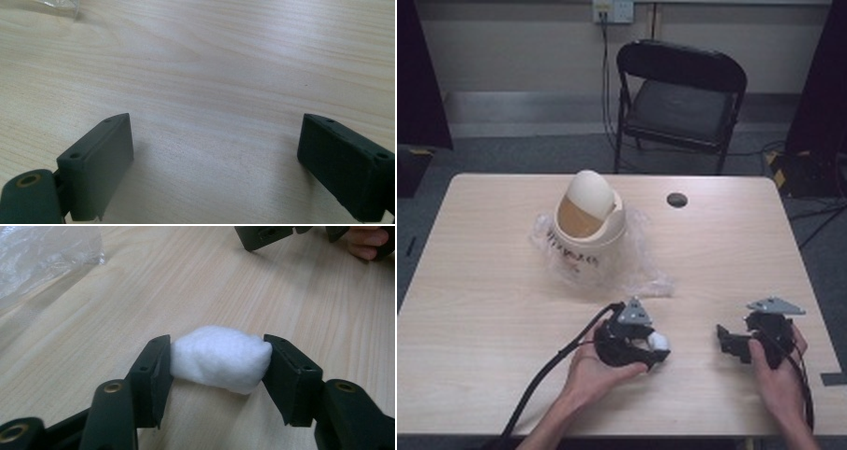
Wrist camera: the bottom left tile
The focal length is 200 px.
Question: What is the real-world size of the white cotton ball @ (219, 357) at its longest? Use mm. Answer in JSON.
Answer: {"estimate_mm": 42}

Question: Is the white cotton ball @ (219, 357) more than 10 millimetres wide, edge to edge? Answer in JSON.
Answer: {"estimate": true}

